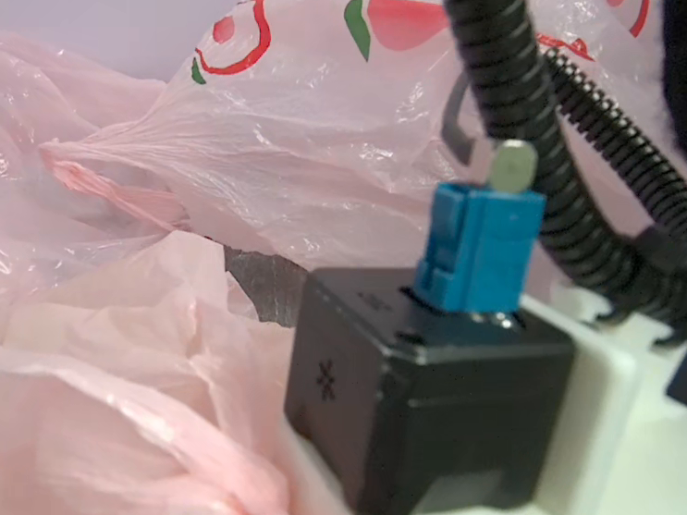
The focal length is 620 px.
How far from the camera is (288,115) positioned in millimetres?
376

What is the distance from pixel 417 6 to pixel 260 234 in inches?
6.05

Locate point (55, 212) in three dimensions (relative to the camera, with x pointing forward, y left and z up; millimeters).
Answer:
(448, 223, 33)

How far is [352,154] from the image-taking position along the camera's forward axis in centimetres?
37.5

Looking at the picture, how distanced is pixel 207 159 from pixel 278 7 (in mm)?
96

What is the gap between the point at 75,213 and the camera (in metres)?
0.453

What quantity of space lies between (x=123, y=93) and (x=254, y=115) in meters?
0.231

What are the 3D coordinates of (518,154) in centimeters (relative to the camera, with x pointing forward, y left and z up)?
(8.8, -2.2, 1.2)

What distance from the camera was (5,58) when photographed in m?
0.520

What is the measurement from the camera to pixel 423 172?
38.3 cm

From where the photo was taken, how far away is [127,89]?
54.3 cm

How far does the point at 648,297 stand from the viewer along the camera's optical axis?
0.104 meters

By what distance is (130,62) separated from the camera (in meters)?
0.575

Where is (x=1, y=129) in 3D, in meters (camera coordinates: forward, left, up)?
(0.504, 0.302, 0.106)

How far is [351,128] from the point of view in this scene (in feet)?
1.213
